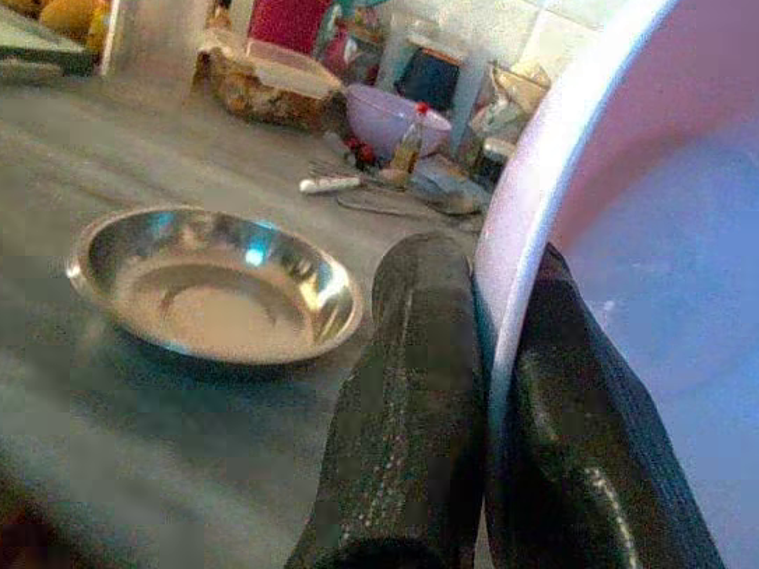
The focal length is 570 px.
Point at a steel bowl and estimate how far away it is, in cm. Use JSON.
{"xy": [211, 283], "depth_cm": 32.6}
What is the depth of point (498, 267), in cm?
7.0
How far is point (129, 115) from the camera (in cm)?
54.1
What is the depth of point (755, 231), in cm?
13.2
